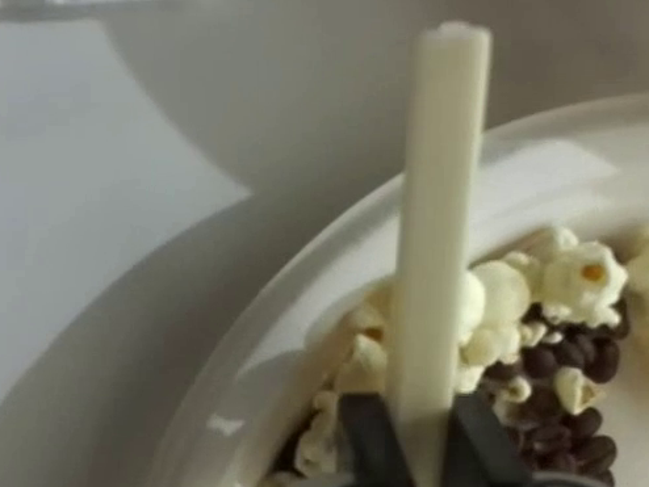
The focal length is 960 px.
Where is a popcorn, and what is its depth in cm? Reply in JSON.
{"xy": [585, 276], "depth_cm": 18.1}
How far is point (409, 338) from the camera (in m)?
0.154
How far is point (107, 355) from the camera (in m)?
0.190
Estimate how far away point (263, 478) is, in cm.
18.2
